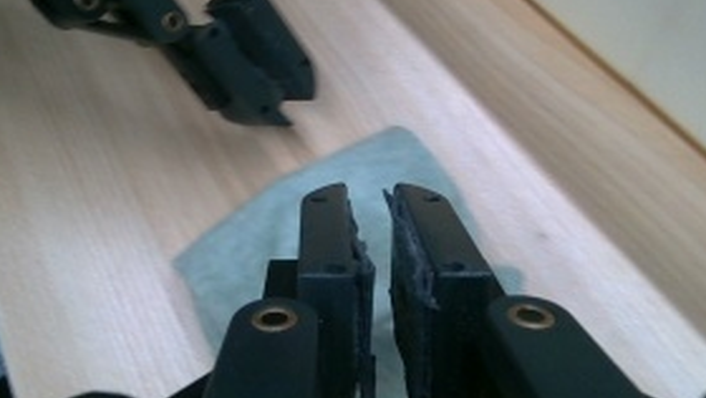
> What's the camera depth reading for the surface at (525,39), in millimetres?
205
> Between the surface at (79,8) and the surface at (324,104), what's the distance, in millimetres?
90
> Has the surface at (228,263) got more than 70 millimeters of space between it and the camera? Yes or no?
yes
